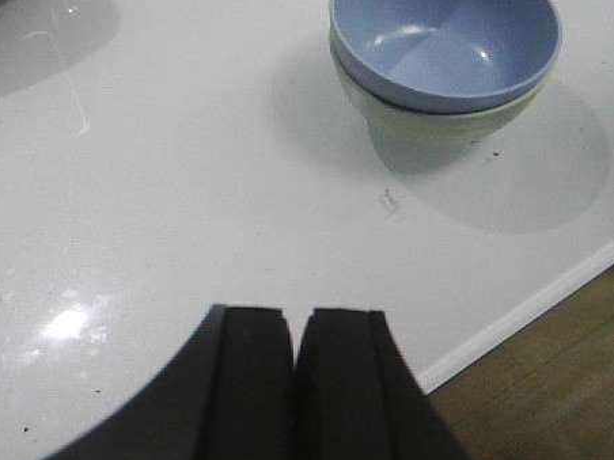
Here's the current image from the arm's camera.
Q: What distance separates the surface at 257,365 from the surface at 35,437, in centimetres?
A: ~28.0 centimetres.
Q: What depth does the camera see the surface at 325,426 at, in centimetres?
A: ~8.4 centimetres.
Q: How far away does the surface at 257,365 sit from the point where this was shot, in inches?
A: ~3.9 inches.
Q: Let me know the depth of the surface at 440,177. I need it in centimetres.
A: ~40.7 centimetres.
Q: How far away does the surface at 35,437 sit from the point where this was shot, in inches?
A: ~13.1 inches.
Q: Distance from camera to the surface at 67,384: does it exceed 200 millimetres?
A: Yes.
